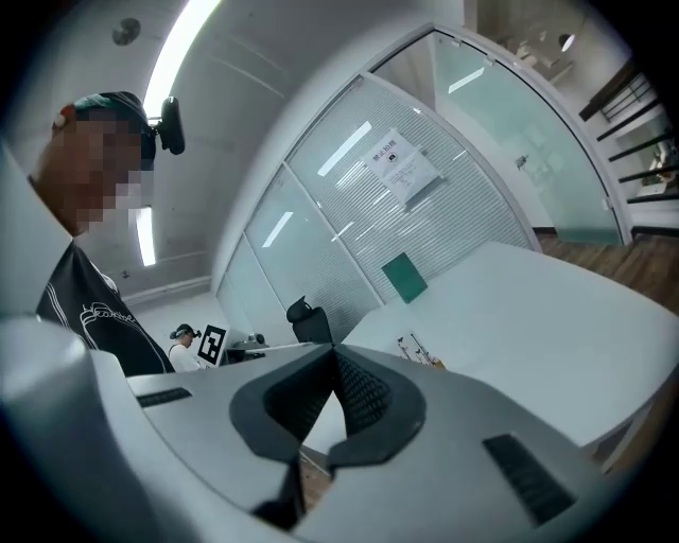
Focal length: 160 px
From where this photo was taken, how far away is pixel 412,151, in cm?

86 centimeters

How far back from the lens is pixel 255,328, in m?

2.30 meters

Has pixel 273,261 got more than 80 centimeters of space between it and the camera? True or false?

True

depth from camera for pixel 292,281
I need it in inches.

65 inches

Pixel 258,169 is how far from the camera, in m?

1.63 meters

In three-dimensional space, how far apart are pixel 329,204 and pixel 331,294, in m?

0.78 meters

